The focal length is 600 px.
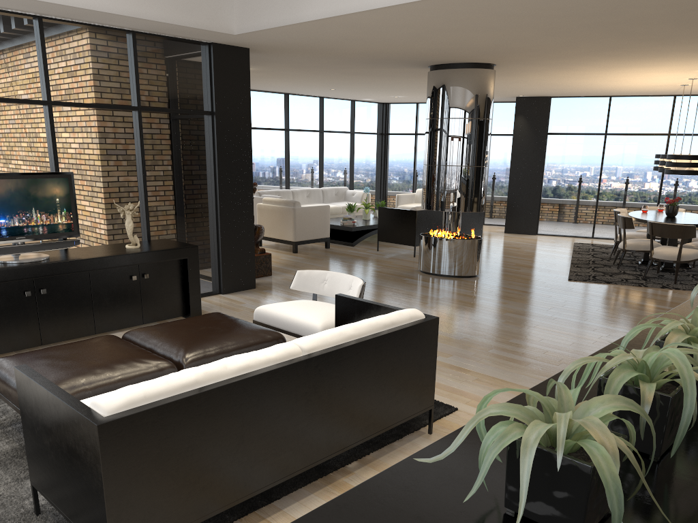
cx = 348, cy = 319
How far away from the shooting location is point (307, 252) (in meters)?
9.99

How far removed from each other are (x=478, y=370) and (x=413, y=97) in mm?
9418

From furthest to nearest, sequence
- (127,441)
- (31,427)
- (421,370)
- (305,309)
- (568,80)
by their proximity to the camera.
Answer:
(568,80)
(305,309)
(421,370)
(31,427)
(127,441)

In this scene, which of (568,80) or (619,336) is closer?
(619,336)

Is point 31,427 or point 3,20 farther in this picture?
point 3,20

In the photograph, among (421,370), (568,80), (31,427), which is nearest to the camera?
(31,427)

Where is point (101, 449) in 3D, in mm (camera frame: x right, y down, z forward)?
(-868, 460, 2115)

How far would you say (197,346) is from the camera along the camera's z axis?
3.80 metres

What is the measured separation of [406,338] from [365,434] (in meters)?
0.57

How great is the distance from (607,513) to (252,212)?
21.3 ft

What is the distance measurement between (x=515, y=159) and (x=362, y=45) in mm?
6790

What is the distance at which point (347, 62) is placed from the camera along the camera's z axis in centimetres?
764

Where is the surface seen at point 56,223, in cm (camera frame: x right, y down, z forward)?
(-252, -83, 520)

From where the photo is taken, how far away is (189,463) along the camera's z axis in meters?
2.41

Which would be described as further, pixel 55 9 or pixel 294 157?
pixel 294 157

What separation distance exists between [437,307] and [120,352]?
3872 millimetres

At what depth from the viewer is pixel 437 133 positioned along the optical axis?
788 cm

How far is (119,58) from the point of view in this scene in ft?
19.0

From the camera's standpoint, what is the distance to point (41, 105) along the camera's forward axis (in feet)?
17.6

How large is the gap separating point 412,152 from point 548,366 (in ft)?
34.2

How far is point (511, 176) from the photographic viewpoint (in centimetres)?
1245

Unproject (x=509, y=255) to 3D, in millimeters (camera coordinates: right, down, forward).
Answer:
(2687, -1062, 10071)

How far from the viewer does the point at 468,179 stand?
7860mm
